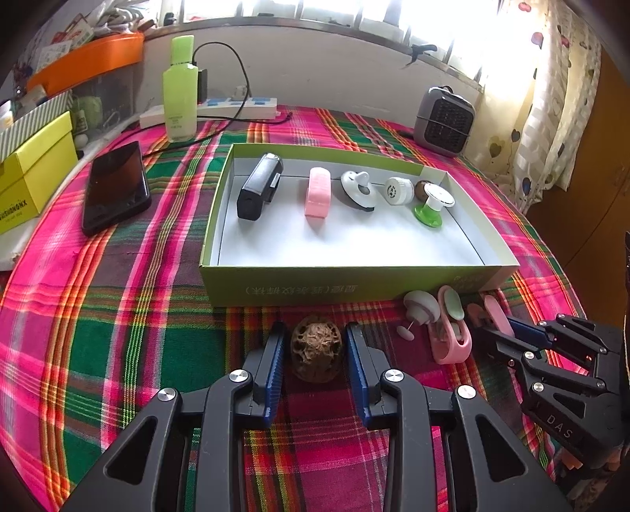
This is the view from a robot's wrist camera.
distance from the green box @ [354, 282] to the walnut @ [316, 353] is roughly 1.8 inches
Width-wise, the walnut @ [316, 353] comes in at 0.9 inches.
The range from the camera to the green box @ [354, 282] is 5.0 inches.
